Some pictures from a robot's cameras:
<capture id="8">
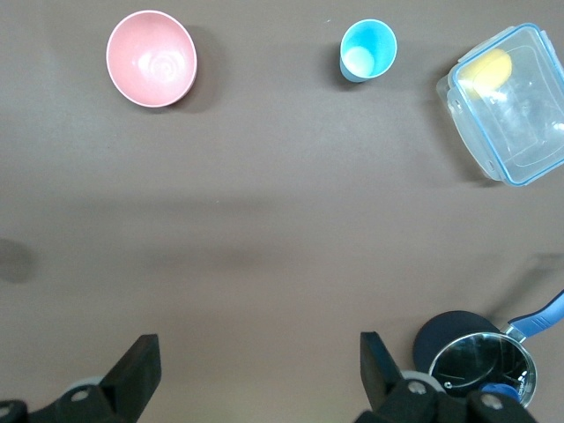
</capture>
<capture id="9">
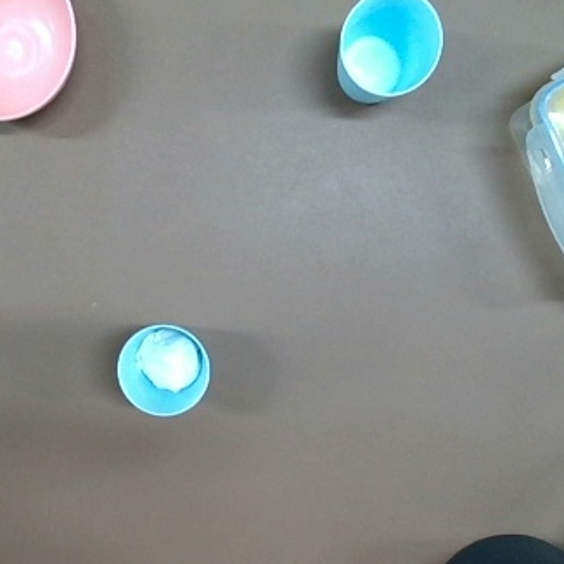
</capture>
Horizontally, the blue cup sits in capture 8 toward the right.
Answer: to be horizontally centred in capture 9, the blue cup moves right.
